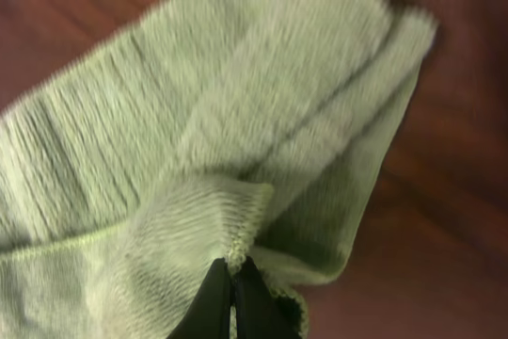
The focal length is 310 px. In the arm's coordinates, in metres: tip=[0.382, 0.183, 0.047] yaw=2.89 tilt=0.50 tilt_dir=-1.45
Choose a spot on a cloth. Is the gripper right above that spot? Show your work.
Cloth: at (176, 141)
Spot straight below the gripper: (249, 245)
Gap right in the picture ≈ -0.038 m
Gap up in the picture ≈ 0.051 m
Picture right, in the arm's axes = (cos(yaw), sin(yaw)) = (cos(2.89), sin(2.89)) = (-0.969, 0.249)
Picture up, in the arm's axes = (-sin(yaw), cos(yaw)) = (-0.249, -0.969)
Move = gap right × picture right + gap up × picture up = -0.038 × (-0.969, 0.249) + 0.051 × (-0.249, -0.969) = (0.024, -0.059) m
Goal = tip + move = (0.382, 0.183) + (0.024, -0.059) = (0.406, 0.124) m
Distance to move = √(0.024² + (-0.059)²) = 0.064 m
Lined up (within 0.02 m)? 0.064 ≥ 0.02, so no
